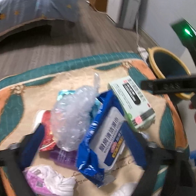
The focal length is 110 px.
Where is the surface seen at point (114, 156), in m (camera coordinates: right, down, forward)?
(0.026, 0.087, 0.144)

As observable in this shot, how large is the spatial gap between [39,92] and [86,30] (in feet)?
2.94

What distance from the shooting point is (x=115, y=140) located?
15.3cm

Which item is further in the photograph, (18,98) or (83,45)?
(83,45)

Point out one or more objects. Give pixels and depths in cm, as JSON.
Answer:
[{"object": "wipes pack", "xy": [106, 145], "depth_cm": 13.8}]

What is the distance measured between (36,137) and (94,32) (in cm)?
101.3

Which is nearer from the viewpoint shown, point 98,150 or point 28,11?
point 98,150

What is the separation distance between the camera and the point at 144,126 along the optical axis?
0.23 meters

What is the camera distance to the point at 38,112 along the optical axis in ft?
0.71

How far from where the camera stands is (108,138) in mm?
144

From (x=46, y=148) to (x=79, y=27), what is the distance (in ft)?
3.49

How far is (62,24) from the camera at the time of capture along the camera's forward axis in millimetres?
669

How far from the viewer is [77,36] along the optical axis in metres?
0.79

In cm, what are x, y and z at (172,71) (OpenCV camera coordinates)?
(38.5, -12.6, 44.6)

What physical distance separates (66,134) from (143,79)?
26.5cm

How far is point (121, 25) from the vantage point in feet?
3.24

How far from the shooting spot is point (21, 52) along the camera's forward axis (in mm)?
625

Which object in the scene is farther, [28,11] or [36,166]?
[28,11]
